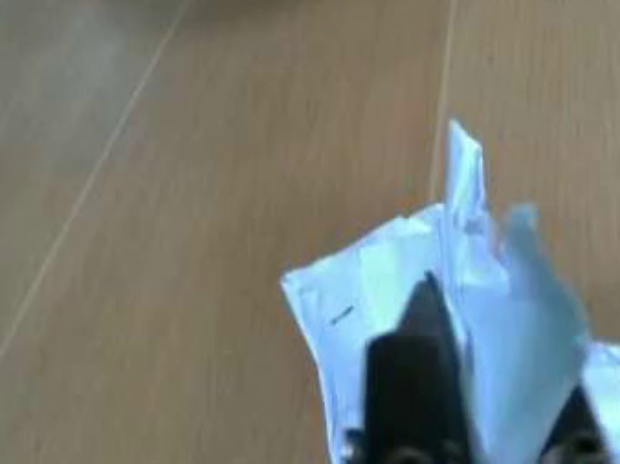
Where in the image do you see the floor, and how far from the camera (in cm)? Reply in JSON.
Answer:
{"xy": [85, 235], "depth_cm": 25.2}

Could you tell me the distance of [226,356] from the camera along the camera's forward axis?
204 millimetres

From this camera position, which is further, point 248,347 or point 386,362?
point 248,347

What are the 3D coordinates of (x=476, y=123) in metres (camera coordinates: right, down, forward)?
(0.070, -0.034, 0.248)

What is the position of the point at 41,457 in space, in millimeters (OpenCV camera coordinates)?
(-85, 54, 197)

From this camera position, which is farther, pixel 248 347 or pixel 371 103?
pixel 371 103

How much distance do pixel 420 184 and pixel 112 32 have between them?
193 millimetres

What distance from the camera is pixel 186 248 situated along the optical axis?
23.7 cm

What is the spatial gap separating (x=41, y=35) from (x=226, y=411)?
0.24 m

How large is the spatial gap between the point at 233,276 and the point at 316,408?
0.06 metres

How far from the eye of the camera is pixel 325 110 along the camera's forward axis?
27.2 cm

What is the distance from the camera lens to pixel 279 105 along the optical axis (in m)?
0.28

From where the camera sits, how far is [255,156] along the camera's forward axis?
26.1 cm

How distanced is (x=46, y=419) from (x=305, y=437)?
3.48 inches

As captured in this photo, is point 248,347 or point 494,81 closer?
point 248,347

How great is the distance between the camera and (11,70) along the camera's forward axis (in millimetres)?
336

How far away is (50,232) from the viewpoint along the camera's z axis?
25.6cm

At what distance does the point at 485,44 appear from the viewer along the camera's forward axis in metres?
0.28
